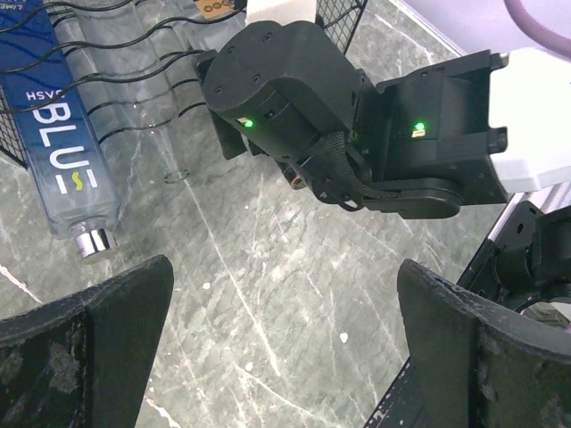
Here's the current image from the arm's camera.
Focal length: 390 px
Guess how far the spot at pixel (392, 366) is from the lens. (Unit: cm) Answer in JSON.
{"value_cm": 42.0}
Say the depth of the blue-labelled bottle seen at (56, 134). (Unit: cm) Answer in JSON.
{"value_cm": 35.4}
Along the viewing direction, how far away is the spot at pixel (530, 399)? (Unit: cm) Answer in JSON.
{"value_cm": 6.2}
The spot at pixel (145, 251) is further than the spot at pixel (420, 156) by how much? (Unit: cm) Answer in JSON.
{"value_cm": 20.8}
